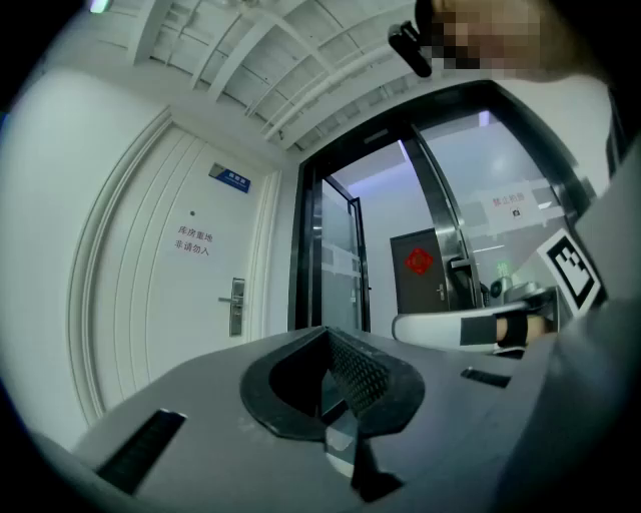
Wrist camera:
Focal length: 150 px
Comparing how far the lock plate at (235, 307) and point (271, 231) are from the camera, the farther is point (271, 231).
Relative to the camera, the blue sign at (231, 180) sits at a depth of thirty-five inches.
The z-distance from the camera to point (204, 262) is twenty-seven inches.
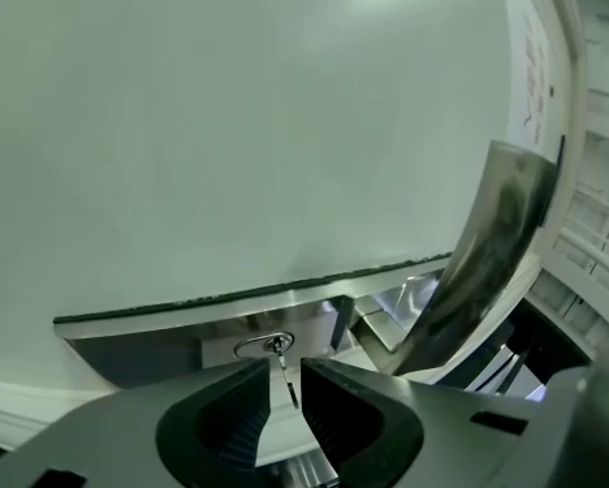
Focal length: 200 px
Comparing how far point (376, 267) and point (328, 207) are from the camera, the farther is point (376, 267).
Relative to the camera, the thin key at (281, 362) sits at a depth of five inches.
The z-distance from the camera to point (355, 344) is six inches.
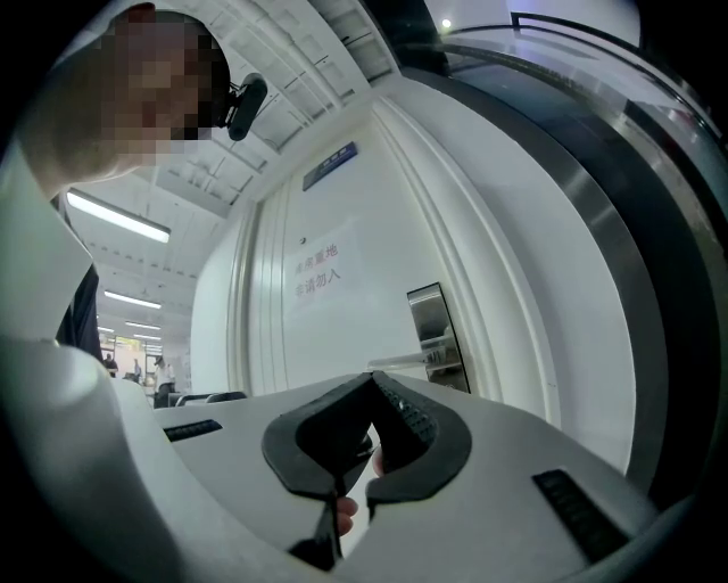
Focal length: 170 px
Comparing how far point (240, 385) and the lock plate at (438, 331) are from the camera, the farther is point (240, 385).
Relative to the camera, point (223, 193) sits at a depth of forty-nine inches.
The z-distance from the camera to point (379, 229) is seventeen inches.
